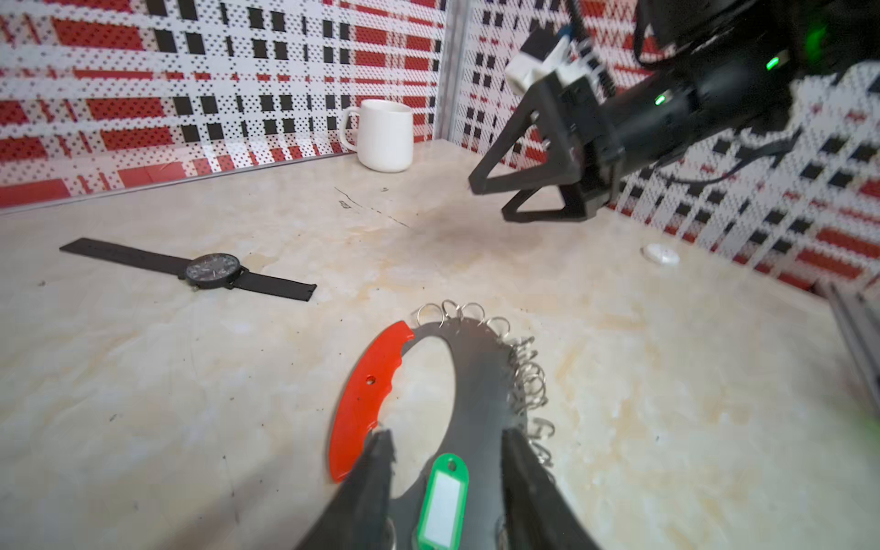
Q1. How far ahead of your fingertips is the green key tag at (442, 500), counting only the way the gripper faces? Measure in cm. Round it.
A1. 4

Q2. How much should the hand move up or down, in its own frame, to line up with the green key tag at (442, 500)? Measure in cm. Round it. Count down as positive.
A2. 10

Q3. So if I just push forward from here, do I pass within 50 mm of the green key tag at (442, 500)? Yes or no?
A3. no

